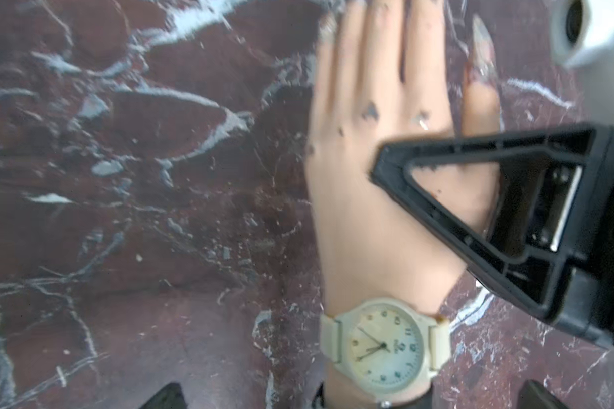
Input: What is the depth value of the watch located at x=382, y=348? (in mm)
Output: About 136 mm from the camera.
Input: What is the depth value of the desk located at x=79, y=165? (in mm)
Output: About 174 mm from the camera.
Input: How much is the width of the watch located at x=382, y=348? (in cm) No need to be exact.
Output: Close to 5 cm.
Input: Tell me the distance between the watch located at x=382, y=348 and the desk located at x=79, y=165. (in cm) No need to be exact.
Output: That's roughly 17 cm.
